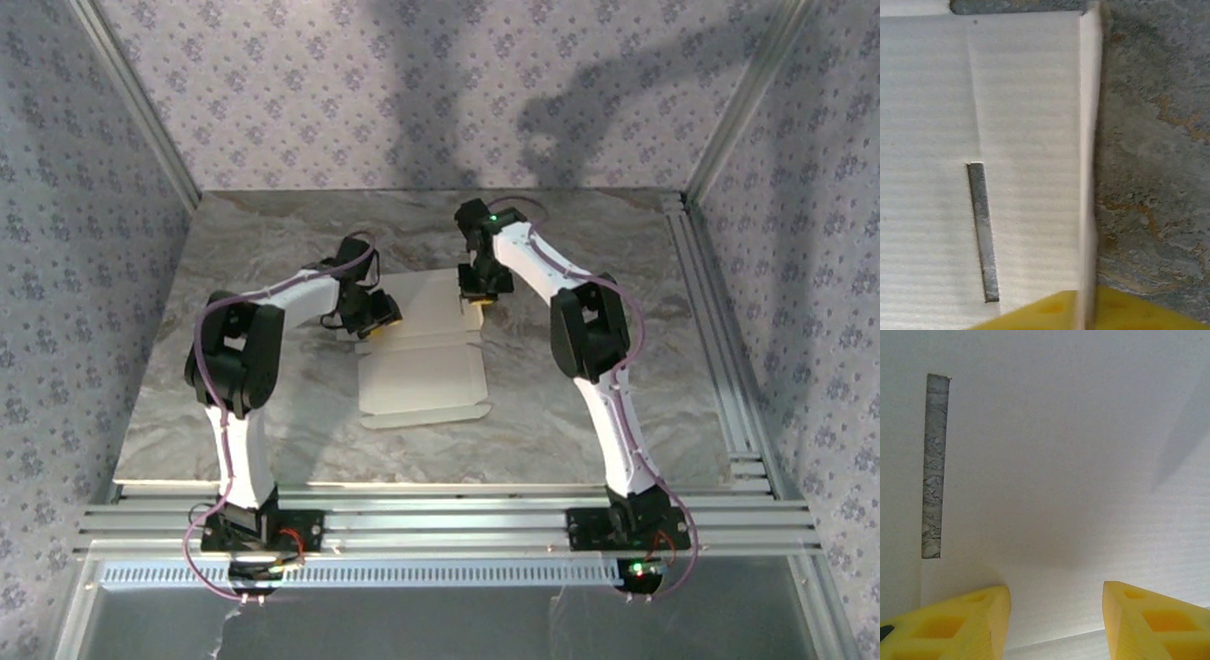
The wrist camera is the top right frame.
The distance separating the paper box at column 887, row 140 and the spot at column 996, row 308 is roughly 66mm.
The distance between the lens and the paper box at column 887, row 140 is 108mm.
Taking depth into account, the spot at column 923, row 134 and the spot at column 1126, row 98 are 60mm apart.
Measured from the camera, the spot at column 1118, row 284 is 108mm away.
